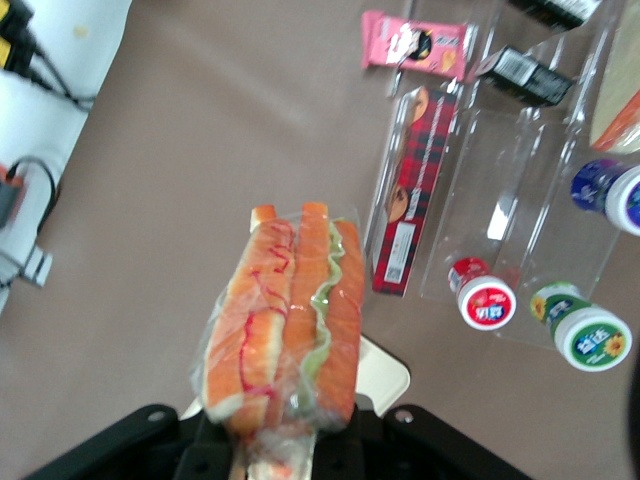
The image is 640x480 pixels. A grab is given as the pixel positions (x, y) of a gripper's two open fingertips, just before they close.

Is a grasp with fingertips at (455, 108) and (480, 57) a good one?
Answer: No

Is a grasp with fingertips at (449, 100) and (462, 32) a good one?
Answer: No

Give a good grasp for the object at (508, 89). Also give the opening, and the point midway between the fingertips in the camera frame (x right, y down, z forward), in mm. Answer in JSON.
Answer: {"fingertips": [[503, 104], [534, 54]], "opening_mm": 52, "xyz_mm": [194, -161, 381]}

